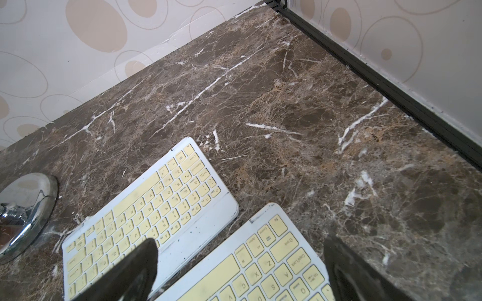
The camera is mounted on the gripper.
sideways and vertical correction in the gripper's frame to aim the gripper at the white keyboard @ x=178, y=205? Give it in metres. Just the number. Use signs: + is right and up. [-0.087, -0.081]
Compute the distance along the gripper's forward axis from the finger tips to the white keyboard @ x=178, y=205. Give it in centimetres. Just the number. 11.3
